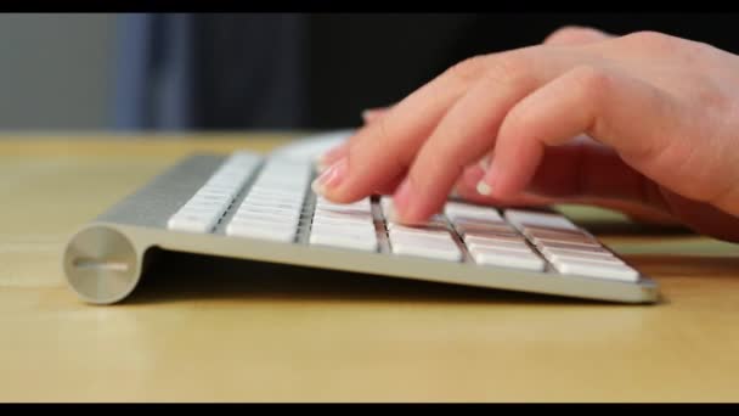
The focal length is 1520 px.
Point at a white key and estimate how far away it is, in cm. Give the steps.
Pixel: (598, 270)
Edge pixels: (554, 265), (638, 275)
Size in pixels = √((638 − 554)² + (275 − 265)²) = 85 px
Physical size ≈ 1.8 cm
Depth = focal length × physical size ÷ size in pixels = 1520 × 1.8 ÷ 85 = 32.2 cm
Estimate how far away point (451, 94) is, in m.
0.350
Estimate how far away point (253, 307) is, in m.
0.324
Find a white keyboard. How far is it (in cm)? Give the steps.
Pixel: (348, 235)
Edge pixels: (75, 235), (654, 284)
Size in pixels = √((654 − 75)² + (284 − 235)²) = 581 px
Physical size ≈ 12.6 cm
Depth = focal length × physical size ÷ size in pixels = 1520 × 12.6 ÷ 581 = 33.0 cm
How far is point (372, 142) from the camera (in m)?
0.355
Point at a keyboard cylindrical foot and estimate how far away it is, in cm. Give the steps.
Pixel: (101, 265)
Edge pixels: (77, 234), (125, 296)
Size in pixels = √((125 − 77)² + (296 − 234)²) = 78 px
Physical size ≈ 1.6 cm
Depth = focal length × physical size ÷ size in pixels = 1520 × 1.6 ÷ 78 = 31.2 cm
